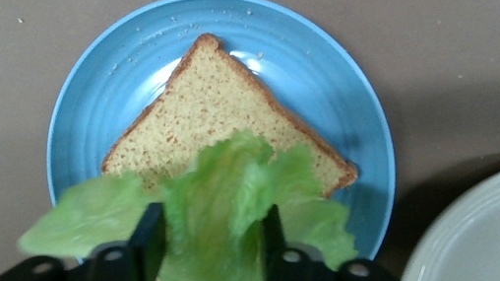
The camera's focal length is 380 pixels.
Prompt: If this picture were rotated 90 degrees clockwise, which of the bread seen at (211, 100) or the lettuce seen at (218, 203) would be further left? Return JSON.
Response: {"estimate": "the lettuce"}

Prompt: Reading the photo as a north-up map, which of the bread seen at (211, 100) or the lettuce seen at (218, 203) would you reach first when walking in from its northern edge? Return JSON.
Response: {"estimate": "the bread"}

